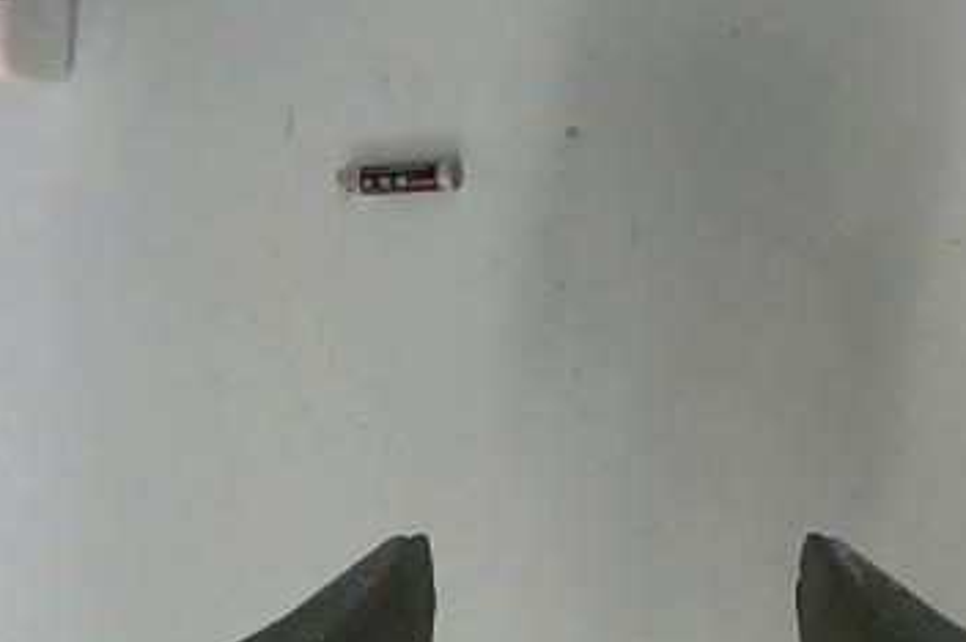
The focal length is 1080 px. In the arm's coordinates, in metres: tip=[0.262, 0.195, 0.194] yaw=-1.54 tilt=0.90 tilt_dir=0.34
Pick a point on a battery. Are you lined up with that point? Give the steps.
Battery: pixel (440, 174)
Where the gripper would land if lowered straight down: (837, 468)
Error right in the picture ≈ -0.123 m
Error up in the picture ≈ 0.093 m
Picture right, in the arm's axes = (cos(yaw), sin(yaw)) = (cos(-1.54), sin(-1.54)) = (0.031, -1.000)
Picture up, in the arm's axes = (-sin(yaw), cos(yaw)) = (1.000, 0.031)
Move = error right × picture right + error up × picture up = -0.123 × (0.031, -1.000) + 0.093 × (1.000, 0.031) = (0.089, 0.126) m
Goal = tip + move = (0.262, 0.195) + (0.089, 0.126) = (0.351, 0.321) m
Length of the move = √(0.089² + 0.126²) = 0.154 m
Lined up (within 0.02 m)? 0.154 ≥ 0.02, so no
